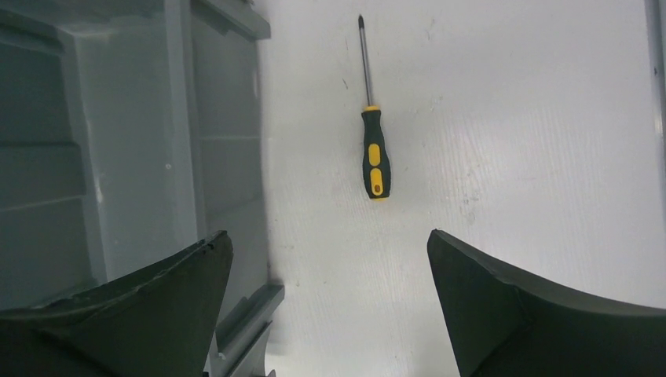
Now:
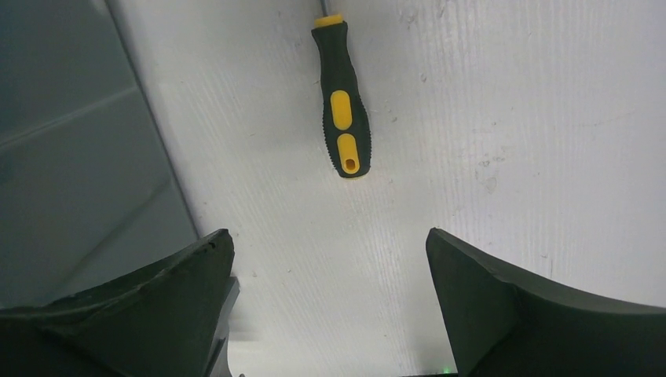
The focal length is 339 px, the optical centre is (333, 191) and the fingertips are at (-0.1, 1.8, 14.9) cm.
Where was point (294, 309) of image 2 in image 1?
[323, 322]
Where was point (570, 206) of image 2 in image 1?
[528, 238]
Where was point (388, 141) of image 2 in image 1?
[402, 183]
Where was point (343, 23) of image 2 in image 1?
[378, 110]
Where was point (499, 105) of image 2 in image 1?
[471, 162]
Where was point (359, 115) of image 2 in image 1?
[384, 158]
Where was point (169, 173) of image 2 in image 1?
[258, 195]
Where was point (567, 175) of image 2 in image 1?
[522, 213]
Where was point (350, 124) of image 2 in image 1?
[379, 163]
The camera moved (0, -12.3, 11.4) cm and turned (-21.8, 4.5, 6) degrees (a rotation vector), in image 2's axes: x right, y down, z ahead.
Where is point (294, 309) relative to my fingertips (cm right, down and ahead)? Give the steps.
In image 1: (323, 322)
Lens distortion: small
Without the rotation = (323, 322) rotated by (21.8, -4.5, -6) degrees = (304, 189)
Disparity in y = 189 − 309 = -120 px
Pixels from centre = 189 − 191 = -2 px
Depth = (focal length × move down − pixels from centre × move ahead) / disparity = (339 × (-12.3) − (-2) × 11.4) / (-120) = (-4169.7 − (-22.8)) / (-120) = -4146.9 / (-120) = 34.6 cm
Right of the camera ≈ -3.9 cm
Down from the camera ≈ 12.2 cm
From the fingertips = (right, down, depth) − fingertips = (-3.9, 12.2, 34.6) − (-0.1, 1.8, 14.9) = (-3.8, 10.4, 19.7) cm
Between the fingers? no
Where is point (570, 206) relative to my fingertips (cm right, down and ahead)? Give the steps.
In image 1: (528, 238)
Lens distortion: small
Without the rotation = (528, 238) rotated by (21.8, -4.5, -6) degrees = (496, 89)
Disparity in y = 89 − 206 = -117 px
Pixels from centre = 89 − 191 = -102 px
Depth = (focal length × move down − pixels from centre × move ahead) / disparity = (339 × (-12.3) − (-102) × 11.4) / (-117) = (-4169.7 − (-1162.8)) / (-117) = -3006.9 / (-117) = 25.7 cm
Right of the camera ≈ 18.2 cm
Down from the camera ≈ 1.2 cm
From the fingertips = (right, down, depth) − fingertips = (18.2, 1.2, 25.7) − (-0.1, 1.8, 14.9) = (18.3, -0.6, 10.8) cm
Between the fingers? no
